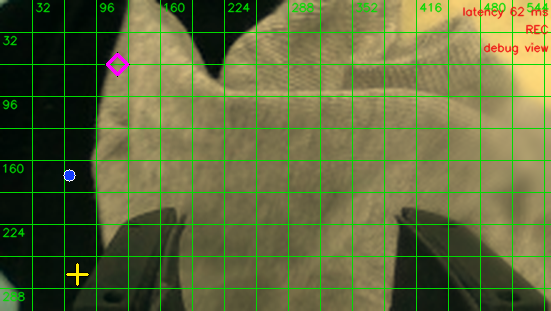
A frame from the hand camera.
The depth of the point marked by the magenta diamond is 14 cm.
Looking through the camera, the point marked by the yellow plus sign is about 13 cm away.
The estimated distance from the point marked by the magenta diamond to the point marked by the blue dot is 3 cm.
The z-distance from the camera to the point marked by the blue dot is 14 cm.
